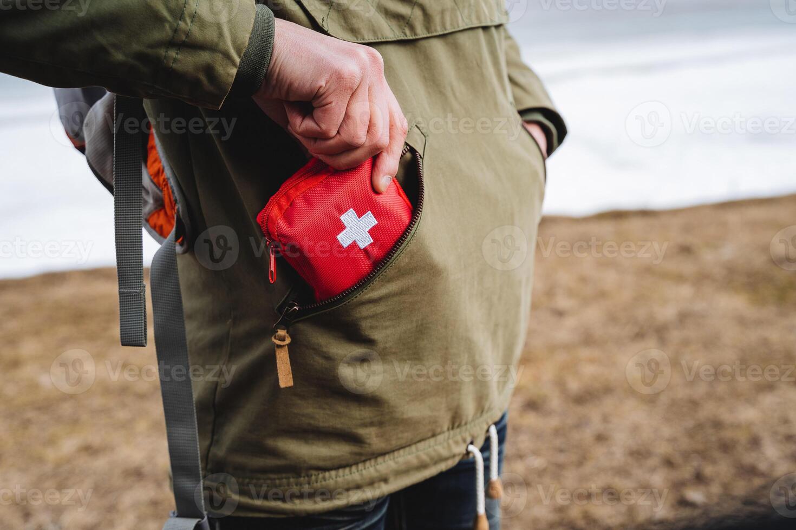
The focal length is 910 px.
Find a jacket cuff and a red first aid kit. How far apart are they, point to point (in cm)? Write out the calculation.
Jacket cuff: pixel (255, 55), depth ≈ 67.7 cm
Red first aid kit: pixel (333, 225), depth ≈ 75.2 cm
Difference in the image plane ≈ 13.4 cm
Depth difference = 75.2 - 67.7 = 7.5 cm
Total distance = sqrt(difference in the image plane^2 + depth difference^2) = sqrt(13.4^2 + 7.5^2) = 15.4 cm
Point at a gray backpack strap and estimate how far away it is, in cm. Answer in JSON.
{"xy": [130, 219], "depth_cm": 79.3}
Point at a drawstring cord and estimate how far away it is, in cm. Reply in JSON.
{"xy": [494, 470], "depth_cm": 100.2}
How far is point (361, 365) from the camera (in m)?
0.814
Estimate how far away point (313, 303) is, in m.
0.790
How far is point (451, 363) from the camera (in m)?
0.866
